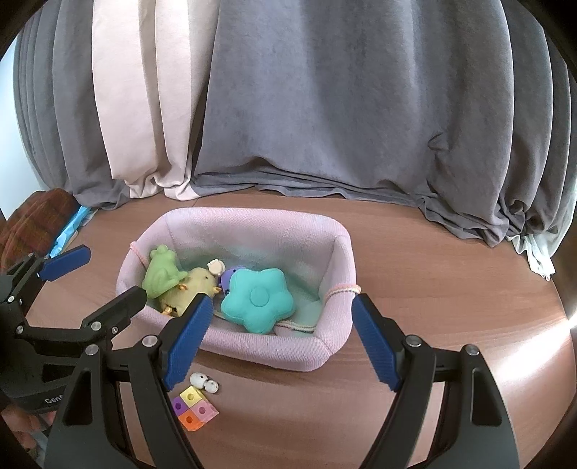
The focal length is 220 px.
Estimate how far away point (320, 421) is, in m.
0.166
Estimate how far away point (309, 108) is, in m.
0.366
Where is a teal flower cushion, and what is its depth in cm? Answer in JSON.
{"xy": [259, 300], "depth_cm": 22.2}
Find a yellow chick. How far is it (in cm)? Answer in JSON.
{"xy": [175, 302], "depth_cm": 20.6}
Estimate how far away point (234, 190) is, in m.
0.505
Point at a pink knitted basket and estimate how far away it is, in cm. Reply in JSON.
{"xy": [309, 246], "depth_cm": 22.3}
